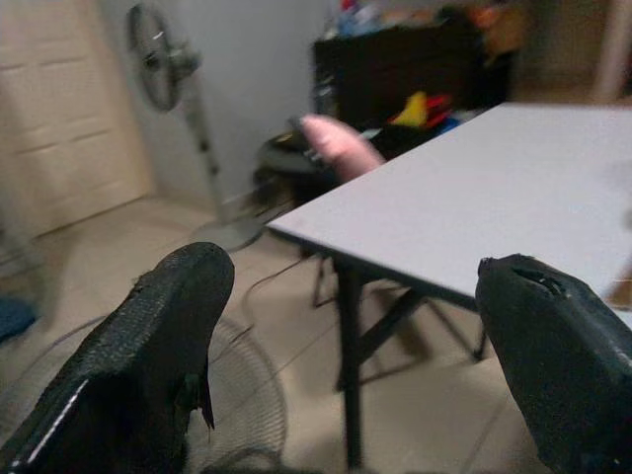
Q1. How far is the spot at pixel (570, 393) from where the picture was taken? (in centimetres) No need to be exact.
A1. Approximately 7 centimetres.

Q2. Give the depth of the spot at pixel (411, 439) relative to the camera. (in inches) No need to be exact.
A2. Approximately 36 inches.

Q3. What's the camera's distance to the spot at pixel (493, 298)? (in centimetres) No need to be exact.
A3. Approximately 9 centimetres.

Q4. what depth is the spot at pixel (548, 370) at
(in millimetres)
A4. Approximately 73 millimetres.

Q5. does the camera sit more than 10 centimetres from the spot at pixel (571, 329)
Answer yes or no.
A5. No.

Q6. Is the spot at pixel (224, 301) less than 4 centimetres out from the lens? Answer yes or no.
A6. No.

